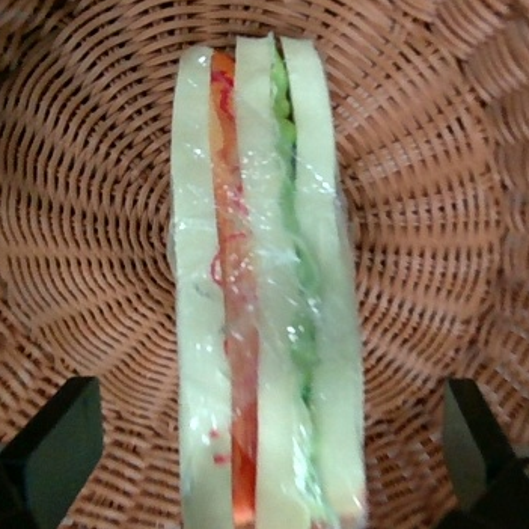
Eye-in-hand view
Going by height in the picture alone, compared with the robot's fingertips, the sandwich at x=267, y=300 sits higher.
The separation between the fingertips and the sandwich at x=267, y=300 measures 3 cm.
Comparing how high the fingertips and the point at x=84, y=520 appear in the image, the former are higher.
